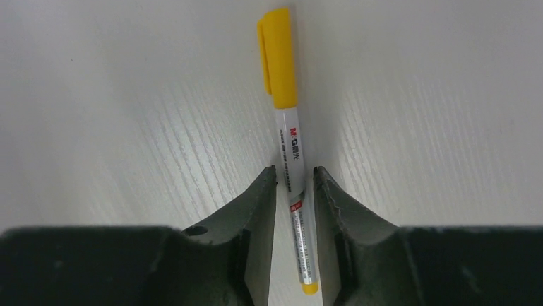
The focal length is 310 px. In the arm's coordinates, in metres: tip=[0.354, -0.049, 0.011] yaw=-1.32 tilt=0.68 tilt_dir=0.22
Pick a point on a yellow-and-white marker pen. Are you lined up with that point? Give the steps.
Yellow-and-white marker pen: at (273, 25)
Spot straight below the gripper: (294, 171)
Gap right in the picture ≈ -0.009 m
Gap up in the picture ≈ 0.067 m
Picture right, in the arm's axes = (cos(yaw), sin(yaw)) = (cos(-1.32), sin(-1.32)) = (0.248, -0.969)
Picture up, in the arm's axes = (-sin(yaw), cos(yaw)) = (0.969, 0.248)
Move = gap right · picture right + gap up · picture up = -0.009 · (0.248, -0.969) + 0.067 · (0.969, 0.248) = (0.063, 0.025) m
New position = tip + move = (0.354, -0.049) + (0.063, 0.025) = (0.417, -0.024) m
Distance to move = √(0.063² + 0.025²) = 0.068 m
Lined up (within 0.02 m)? 0.068 ≥ 0.02, so no
